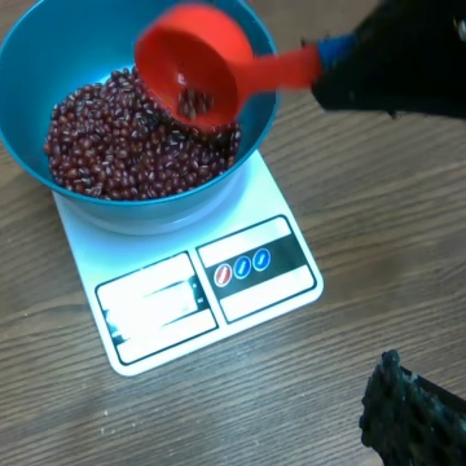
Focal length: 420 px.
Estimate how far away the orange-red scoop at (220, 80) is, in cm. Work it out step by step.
Real span ~ 6.1 cm
Edges: (202, 130), (240, 27)
Apparent span = sqrt((240 - 202)**2 + (130 - 27)**2) = 110 px
Depth = focal length * real span / apparent span = 420 * 6.1 / 110 = 23.3 cm
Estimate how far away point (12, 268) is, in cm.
31.0
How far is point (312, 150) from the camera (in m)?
0.339
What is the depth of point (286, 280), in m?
0.285
